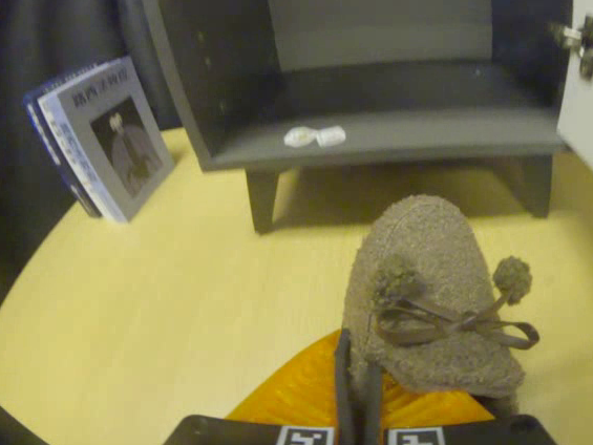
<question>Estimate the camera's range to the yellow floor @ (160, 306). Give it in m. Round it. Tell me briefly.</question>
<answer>The yellow floor @ (160, 306) sits 0.36 meters from the camera.</answer>
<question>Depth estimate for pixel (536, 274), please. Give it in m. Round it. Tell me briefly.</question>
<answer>Looking through the camera, pixel (536, 274) is about 0.27 meters away.</answer>
